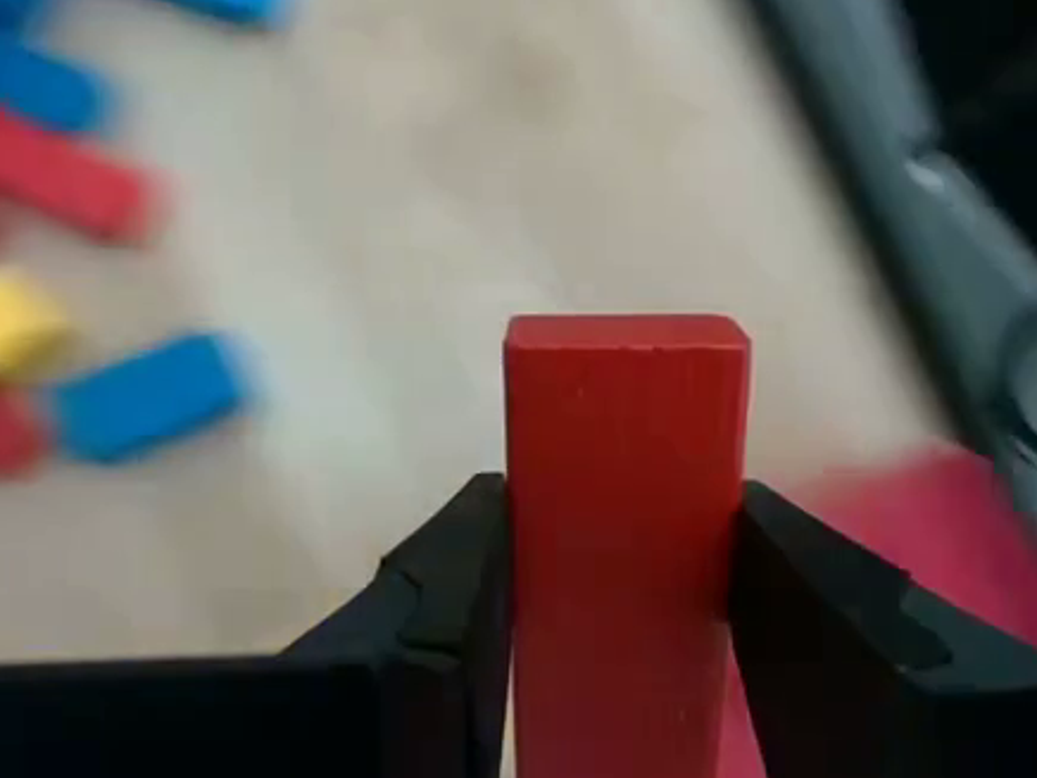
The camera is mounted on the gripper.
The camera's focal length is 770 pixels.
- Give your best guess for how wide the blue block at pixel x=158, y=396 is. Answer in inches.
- around 1.3 inches
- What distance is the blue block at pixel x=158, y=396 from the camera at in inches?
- around 10.9 inches
